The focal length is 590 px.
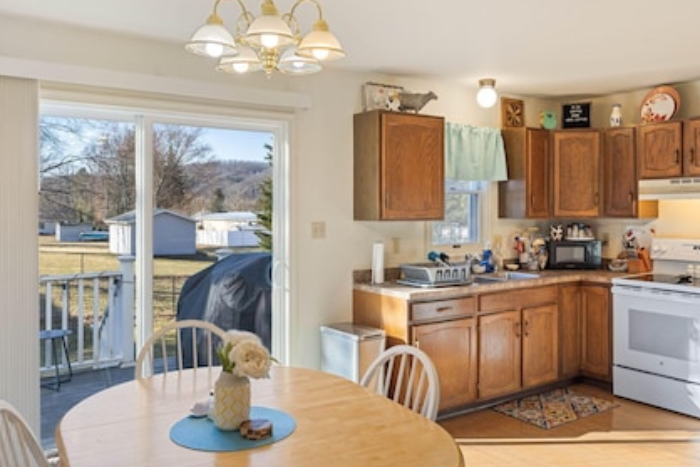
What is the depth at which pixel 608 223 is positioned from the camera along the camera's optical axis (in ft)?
17.1

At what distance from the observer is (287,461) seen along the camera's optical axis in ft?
5.16

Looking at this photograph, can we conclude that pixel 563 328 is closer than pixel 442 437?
No

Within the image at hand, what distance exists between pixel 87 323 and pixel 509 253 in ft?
11.1

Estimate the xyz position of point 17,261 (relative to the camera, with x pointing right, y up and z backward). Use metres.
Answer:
(-1.70, -0.15, -3.04)

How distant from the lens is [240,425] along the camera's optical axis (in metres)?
1.79

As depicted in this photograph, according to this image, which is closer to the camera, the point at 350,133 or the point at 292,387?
the point at 292,387

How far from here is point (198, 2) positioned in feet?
9.31

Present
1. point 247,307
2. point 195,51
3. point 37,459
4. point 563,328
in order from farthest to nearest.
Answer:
point 563,328, point 247,307, point 195,51, point 37,459

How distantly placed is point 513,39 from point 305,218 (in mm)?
1695

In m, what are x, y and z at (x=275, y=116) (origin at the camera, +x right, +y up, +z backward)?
(-0.48, 0.75, -3.81)

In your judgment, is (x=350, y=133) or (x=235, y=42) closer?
(x=235, y=42)

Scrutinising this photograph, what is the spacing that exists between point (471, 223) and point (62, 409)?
3316 millimetres

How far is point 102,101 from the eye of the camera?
3.26 m

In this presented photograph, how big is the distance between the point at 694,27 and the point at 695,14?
0.25 metres

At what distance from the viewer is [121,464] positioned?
5.08 ft

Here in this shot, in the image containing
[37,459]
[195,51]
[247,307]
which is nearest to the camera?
[37,459]

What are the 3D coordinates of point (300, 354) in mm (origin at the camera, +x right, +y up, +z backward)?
(-329, -806, -3936)

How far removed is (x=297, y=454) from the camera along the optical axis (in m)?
1.61

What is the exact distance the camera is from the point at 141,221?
3.45 m

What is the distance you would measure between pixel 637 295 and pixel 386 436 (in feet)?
10.5

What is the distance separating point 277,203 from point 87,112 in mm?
1239

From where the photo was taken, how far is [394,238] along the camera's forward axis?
4.43m
